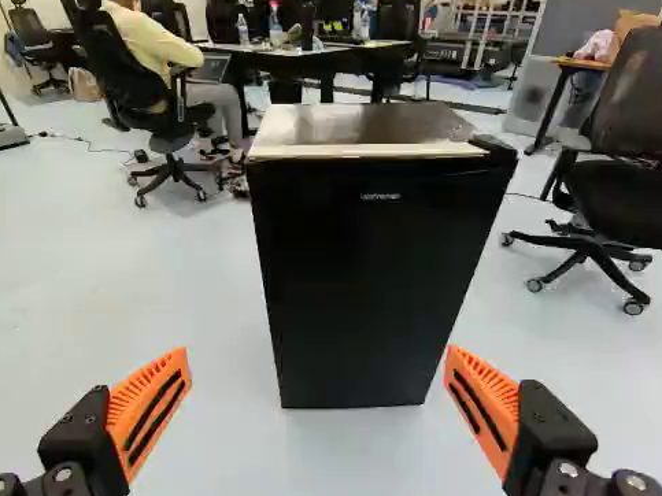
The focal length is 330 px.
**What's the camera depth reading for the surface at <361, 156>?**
58.5 cm.

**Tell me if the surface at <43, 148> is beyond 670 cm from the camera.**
No.

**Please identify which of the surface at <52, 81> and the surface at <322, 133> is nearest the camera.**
The surface at <322, 133>.

